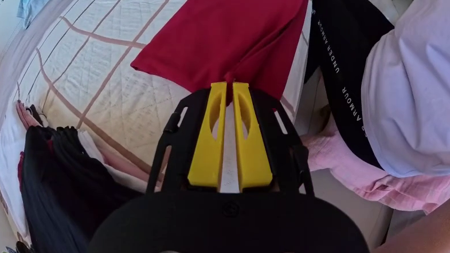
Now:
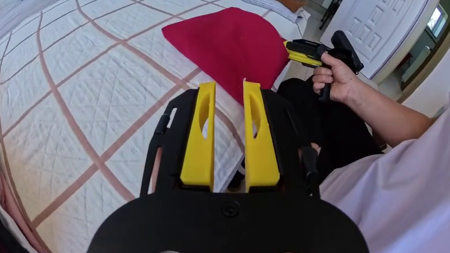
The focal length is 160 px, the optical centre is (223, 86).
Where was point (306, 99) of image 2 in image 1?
[336, 3]
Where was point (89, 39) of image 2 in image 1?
[139, 2]
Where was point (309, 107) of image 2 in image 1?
[340, 8]
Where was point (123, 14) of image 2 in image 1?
out of view
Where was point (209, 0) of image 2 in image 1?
out of view
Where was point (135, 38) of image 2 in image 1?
out of view
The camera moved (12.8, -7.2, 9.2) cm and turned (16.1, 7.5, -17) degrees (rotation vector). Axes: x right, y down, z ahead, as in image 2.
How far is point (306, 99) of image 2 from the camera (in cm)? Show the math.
Match in image 1: (336, 3)
Lens distortion: too large to triangulate
Estimated depth ≈ 42.4 cm
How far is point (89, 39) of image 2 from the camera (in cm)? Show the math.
Match in image 1: (139, 2)
Lens distortion: too large to triangulate
Estimated depth ≈ 32.4 cm
